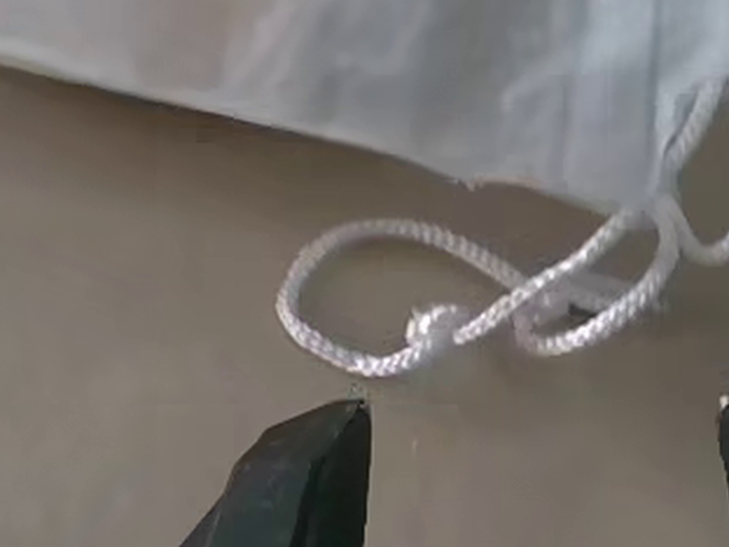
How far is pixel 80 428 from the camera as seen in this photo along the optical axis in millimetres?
124

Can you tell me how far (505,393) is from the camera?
0.433ft

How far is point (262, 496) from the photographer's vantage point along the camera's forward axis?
8.1 cm

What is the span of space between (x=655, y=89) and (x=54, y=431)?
0.108 metres

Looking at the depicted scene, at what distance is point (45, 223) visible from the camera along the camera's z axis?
0.146m

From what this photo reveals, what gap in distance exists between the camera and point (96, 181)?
0.493 ft

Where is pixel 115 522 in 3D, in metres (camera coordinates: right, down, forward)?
(-0.030, 0.030, 0.113)

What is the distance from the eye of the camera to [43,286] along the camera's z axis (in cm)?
13.9

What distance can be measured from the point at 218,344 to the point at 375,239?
0.030 metres

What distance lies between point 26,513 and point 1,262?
0.042 metres

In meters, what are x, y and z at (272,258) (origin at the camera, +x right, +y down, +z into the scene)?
(-0.014, -0.002, 0.146)

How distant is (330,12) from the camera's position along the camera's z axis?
6.45 inches

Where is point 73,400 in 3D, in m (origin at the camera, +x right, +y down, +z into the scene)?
(-0.039, 0.017, 0.128)

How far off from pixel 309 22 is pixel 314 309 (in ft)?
0.172

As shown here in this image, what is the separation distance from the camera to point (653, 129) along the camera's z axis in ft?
0.493

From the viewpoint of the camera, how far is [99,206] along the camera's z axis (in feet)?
0.486
